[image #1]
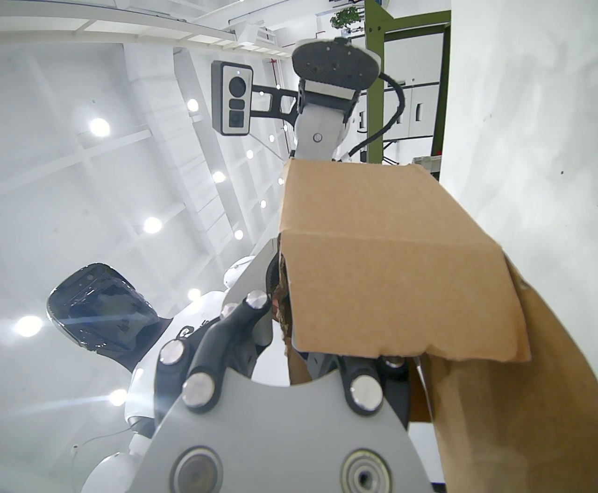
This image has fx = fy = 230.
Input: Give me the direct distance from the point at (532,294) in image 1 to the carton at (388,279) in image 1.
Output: 4 centimeters
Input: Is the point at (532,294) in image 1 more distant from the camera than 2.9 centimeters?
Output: yes
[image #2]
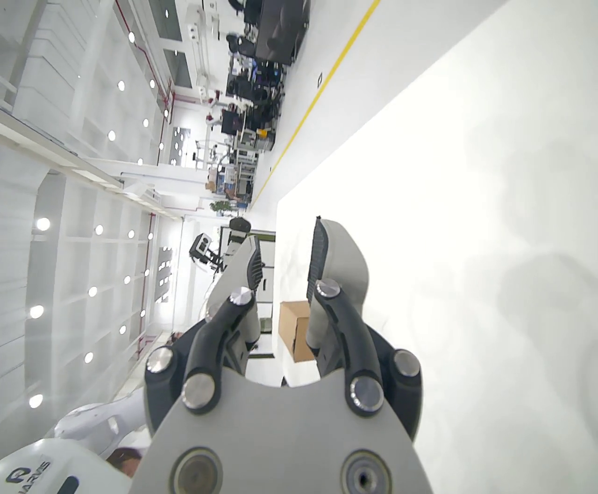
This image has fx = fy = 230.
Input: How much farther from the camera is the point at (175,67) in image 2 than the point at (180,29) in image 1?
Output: 221 centimeters
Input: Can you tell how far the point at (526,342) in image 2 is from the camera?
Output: 13 centimeters
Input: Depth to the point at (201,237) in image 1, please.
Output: 488 centimeters
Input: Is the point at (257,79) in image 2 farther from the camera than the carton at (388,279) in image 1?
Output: yes
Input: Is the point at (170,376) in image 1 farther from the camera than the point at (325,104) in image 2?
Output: no
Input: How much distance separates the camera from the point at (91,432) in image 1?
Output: 251 centimeters
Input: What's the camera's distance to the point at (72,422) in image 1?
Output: 237 centimeters
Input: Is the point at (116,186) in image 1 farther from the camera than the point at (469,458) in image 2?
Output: yes
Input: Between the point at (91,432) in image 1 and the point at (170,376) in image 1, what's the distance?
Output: 440 centimeters
